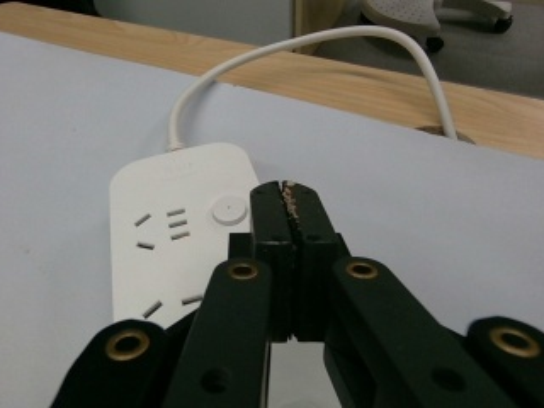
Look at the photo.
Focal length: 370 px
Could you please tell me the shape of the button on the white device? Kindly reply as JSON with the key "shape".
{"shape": "round"}
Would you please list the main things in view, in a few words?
Power strip, white cable, black gripper, table, chair base
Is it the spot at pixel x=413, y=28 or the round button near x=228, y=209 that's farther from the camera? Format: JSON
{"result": "spot at pixel x=413, y=28"}
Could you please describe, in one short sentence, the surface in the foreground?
It is a table with a pale, plain covering and a wooden edge.
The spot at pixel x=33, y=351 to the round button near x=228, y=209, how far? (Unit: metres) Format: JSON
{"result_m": 0.100}
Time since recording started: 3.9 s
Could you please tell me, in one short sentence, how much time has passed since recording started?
3.9 seconds have passed since recording started.
